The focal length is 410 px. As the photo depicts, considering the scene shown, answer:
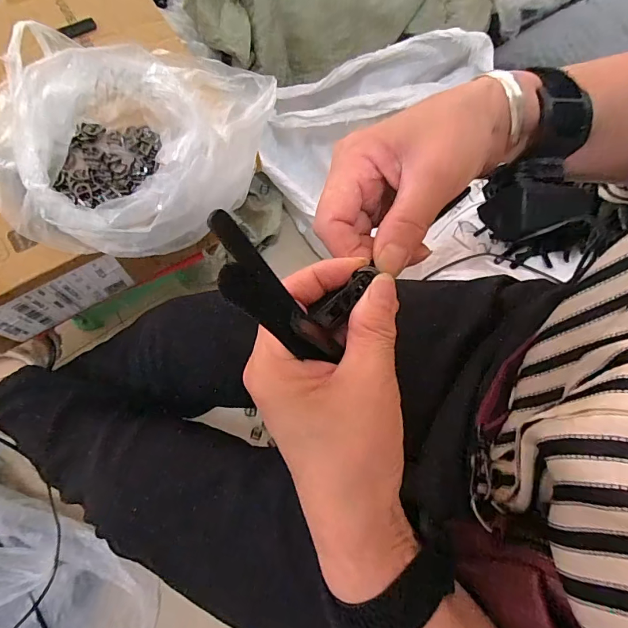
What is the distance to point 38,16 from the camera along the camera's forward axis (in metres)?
0.47

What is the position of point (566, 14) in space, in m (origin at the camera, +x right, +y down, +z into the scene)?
(0.526, -0.628, 0.850)

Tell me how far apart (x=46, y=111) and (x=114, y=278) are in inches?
7.81

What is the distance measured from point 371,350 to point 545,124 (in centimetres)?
17.7

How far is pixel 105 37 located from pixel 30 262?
30.1 centimetres

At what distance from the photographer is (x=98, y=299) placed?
508mm

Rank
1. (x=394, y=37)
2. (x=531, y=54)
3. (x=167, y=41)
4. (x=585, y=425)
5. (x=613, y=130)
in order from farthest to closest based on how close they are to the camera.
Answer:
(x=531, y=54) → (x=394, y=37) → (x=167, y=41) → (x=613, y=130) → (x=585, y=425)

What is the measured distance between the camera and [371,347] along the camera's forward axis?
0.613 ft

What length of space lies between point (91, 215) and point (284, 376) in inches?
11.36

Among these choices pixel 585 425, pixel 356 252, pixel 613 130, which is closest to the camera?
pixel 585 425

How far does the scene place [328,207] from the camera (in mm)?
210

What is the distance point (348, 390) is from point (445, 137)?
0.435 feet

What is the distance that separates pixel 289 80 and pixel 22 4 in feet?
1.40

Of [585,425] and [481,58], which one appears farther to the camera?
[481,58]

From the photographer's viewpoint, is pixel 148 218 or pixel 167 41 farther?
pixel 167 41

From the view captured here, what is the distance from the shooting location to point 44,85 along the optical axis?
0.33 meters

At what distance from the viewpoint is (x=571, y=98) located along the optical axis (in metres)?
0.24

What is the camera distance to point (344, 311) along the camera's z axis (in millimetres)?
212

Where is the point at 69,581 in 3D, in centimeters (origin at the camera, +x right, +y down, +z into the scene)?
(-32.9, 35.7, 56.0)

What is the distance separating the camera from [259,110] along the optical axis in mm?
380

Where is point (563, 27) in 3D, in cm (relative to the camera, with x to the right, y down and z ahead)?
(51.4, -59.2, 84.2)

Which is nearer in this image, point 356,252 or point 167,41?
point 356,252

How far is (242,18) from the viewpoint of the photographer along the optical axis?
68.0 cm
